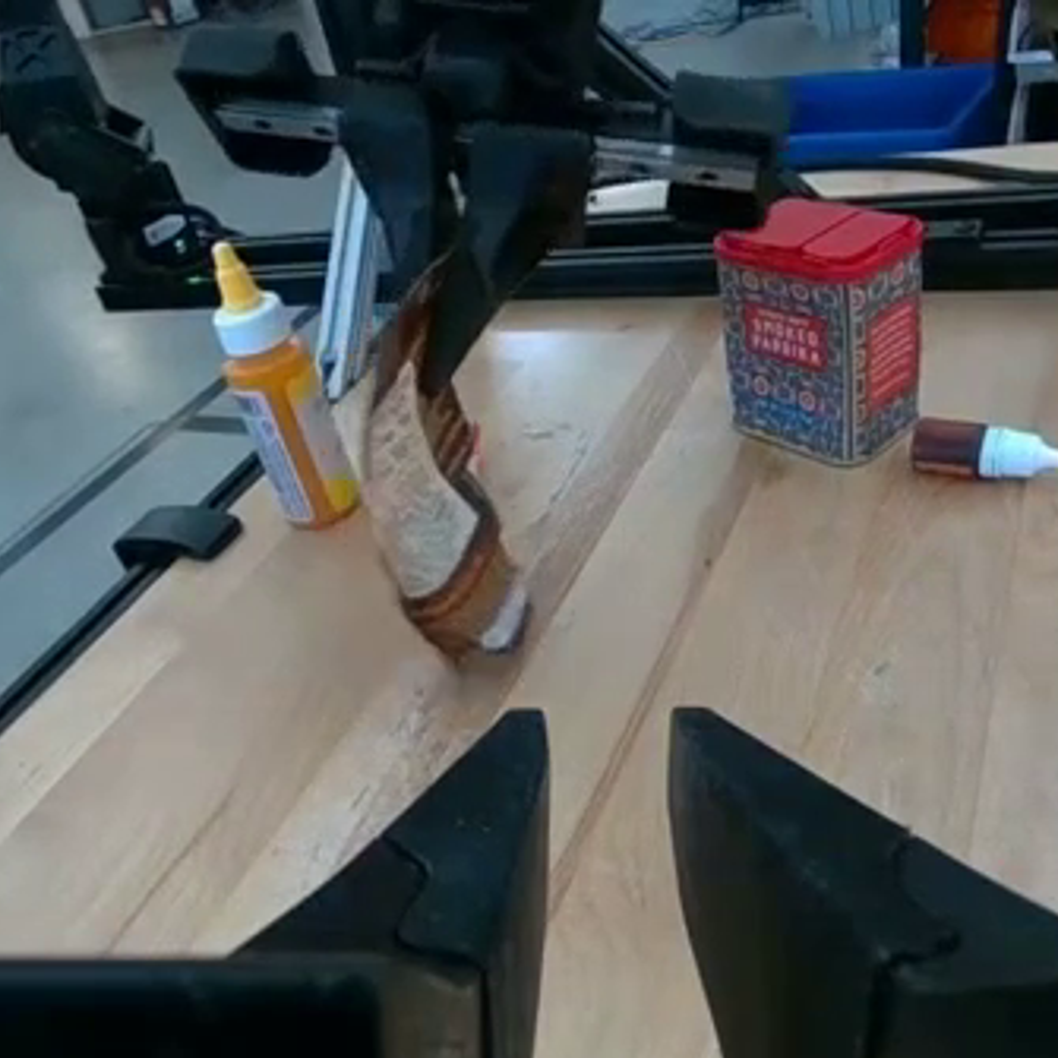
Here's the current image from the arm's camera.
The actual length of the yellow squeeze bottle located at 279,399 is close to 5 inches.
The estimated width of the red tin located at 816,317 is 3 inches.
A string stretched from the red tin located at 816,317 to the tiny bottle located at 974,453 would measure 3 inches.
The vector from the orange-brown taco packet located at 434,475 to the yellow squeeze bottle located at 279,399 has a length of 5 inches.
Comparing how far the orange-brown taco packet located at 434,475 and the yellow squeeze bottle located at 279,399 are from the camera, the farther is the yellow squeeze bottle.
